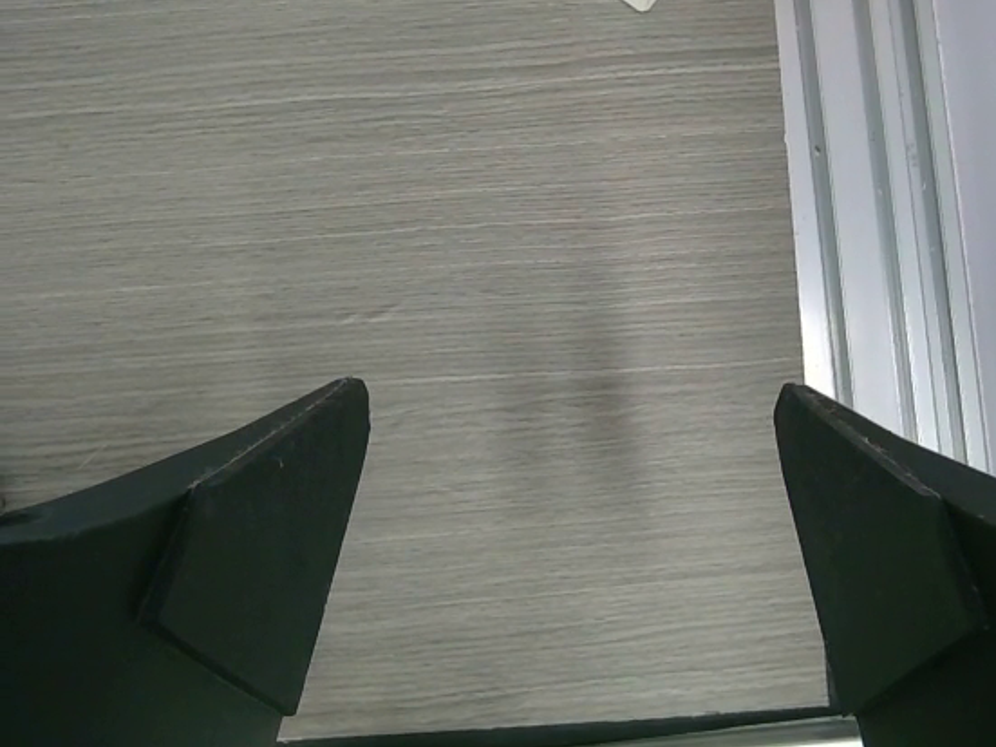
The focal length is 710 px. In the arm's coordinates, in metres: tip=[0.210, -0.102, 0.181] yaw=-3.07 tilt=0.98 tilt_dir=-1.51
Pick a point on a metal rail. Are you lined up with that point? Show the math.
Metal rail: at (868, 154)
Going straight down, the gripper lands at: (568, 395)
Offset right in the picture ≈ 0.147 m
Offset up in the picture ≈ 0.120 m
Picture right, in the arm's axes = (cos(yaw), sin(yaw)) = (cos(-3.07), sin(-3.07)) = (-0.997, -0.072)
Picture up, in the arm's axes = (-sin(yaw), cos(yaw)) = (0.072, -0.997)
Move = offset right × picture right + offset up × picture up = 0.147 × (-0.997, -0.072) + 0.120 × (0.072, -0.997) = (-0.138, -0.130) m
Goal = tip + move = (0.210, -0.102) + (-0.138, -0.130) = (0.072, -0.232) m
Distance to move = √((-0.138)² + (-0.130)²) = 0.190 m
Lined up (within 0.02 m)? 0.190 ≥ 0.02, so no
